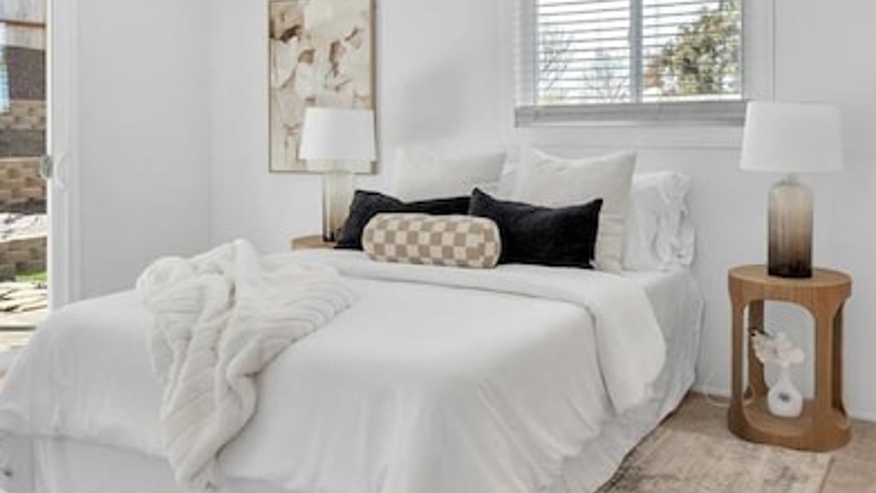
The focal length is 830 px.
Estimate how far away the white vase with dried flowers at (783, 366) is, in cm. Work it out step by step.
Endpoints: (772, 332), (794, 418)
Real span ≈ 34.8 cm
Span in the image = √((794 - 772)² + (418 - 332)²) = 89 px
Distance = focal length · real span / span in the image = 830 · 34.8 / 89 = 324.5 cm
